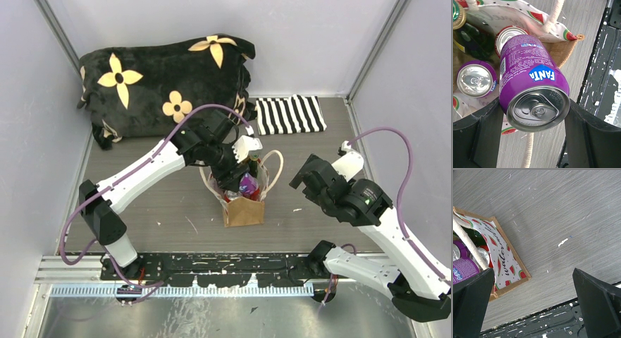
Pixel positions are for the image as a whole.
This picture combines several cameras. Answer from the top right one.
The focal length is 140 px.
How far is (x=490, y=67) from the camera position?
224 millimetres

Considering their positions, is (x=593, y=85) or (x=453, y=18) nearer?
(x=453, y=18)

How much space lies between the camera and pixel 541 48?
147mm

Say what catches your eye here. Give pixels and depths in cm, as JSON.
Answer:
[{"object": "purple Fanta can", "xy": [528, 80], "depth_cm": 10.3}, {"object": "red can", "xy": [507, 33], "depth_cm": 21.0}]

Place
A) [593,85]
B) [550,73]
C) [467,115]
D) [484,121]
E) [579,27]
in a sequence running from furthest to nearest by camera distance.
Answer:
1. [593,85]
2. [579,27]
3. [467,115]
4. [550,73]
5. [484,121]

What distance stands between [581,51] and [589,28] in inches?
2.38

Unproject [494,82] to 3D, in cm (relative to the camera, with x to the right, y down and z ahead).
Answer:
(-7.1, -0.3, 22.8)

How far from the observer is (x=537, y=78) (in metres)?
0.103

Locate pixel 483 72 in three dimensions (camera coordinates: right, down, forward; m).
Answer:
(-0.084, -0.017, 0.216)

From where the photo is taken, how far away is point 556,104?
0.113 metres

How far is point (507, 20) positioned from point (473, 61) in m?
0.085

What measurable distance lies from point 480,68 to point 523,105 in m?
0.137

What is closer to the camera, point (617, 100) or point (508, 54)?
point (508, 54)

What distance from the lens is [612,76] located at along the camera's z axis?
1.252ft

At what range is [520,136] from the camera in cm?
37.6

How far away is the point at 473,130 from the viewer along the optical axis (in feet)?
0.235

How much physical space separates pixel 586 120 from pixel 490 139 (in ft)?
0.227

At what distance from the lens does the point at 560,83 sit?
0.108m
